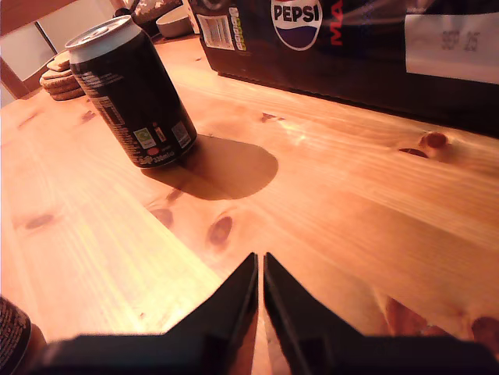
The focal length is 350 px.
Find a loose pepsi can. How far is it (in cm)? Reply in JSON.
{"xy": [132, 93], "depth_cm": 26.6}
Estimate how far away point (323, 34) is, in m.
0.269
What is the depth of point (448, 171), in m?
0.204
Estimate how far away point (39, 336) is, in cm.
20.8
